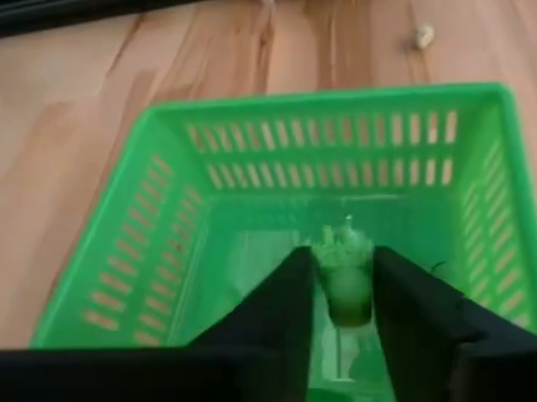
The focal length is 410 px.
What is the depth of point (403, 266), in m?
0.091
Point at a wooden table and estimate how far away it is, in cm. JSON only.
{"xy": [52, 132], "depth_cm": 27.8}
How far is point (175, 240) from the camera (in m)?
0.184
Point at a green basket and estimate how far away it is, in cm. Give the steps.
Position in the image: (501, 219)
Opposite edges: (91, 219), (535, 211)
Size in the image = √((535 − 91)² + (219 − 211)²) = 444 px
Physical size ≈ 15.0 cm
Depth = focal length × physical size ÷ size in the image = 410 × 15.0 ÷ 444 = 13.9 cm
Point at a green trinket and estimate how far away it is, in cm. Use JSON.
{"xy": [344, 273], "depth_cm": 10.0}
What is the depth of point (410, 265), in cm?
9.2
